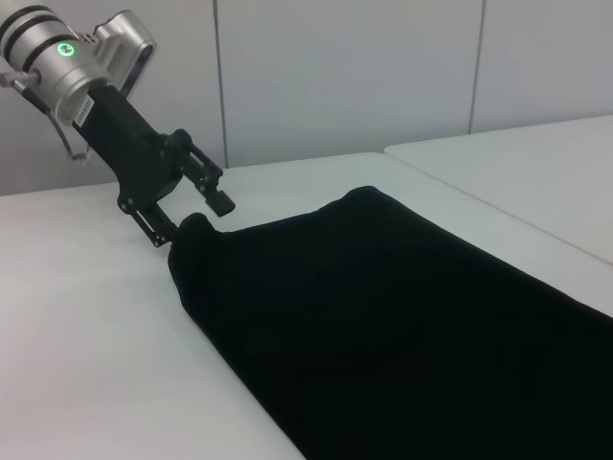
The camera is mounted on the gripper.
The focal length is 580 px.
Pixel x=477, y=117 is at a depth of 37 in.
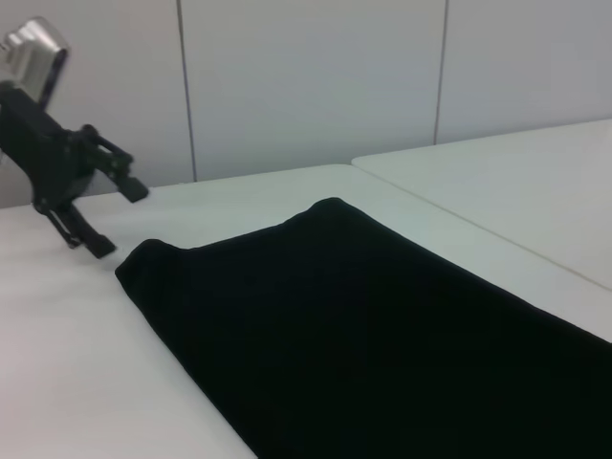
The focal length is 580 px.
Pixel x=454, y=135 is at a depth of 39 in.
